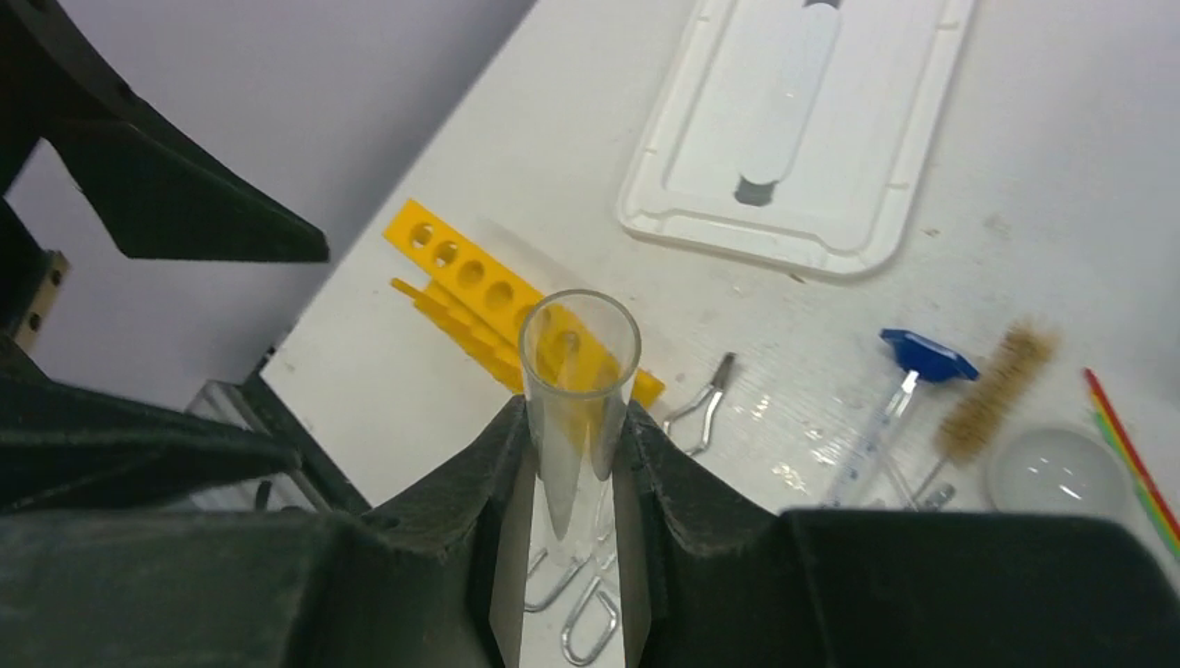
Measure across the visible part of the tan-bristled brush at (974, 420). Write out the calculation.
Actual span: about 12.4 cm
Edges: (923, 493), (1039, 330)
Span in the image = sqrt((1039 - 923)^2 + (493 - 330)^2) = 200 px
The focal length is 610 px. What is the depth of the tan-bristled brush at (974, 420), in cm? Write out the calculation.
Depth = focal length * actual span / span in the image = 610 * 12.4 / 200 = 37.8 cm
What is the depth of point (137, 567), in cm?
3.1
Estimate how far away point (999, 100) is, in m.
0.42
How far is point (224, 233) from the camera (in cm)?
22.6
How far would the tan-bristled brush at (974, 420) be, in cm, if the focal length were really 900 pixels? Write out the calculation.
Depth = focal length * actual span / span in the image = 900 * 12.4 / 200 = 55.8 cm
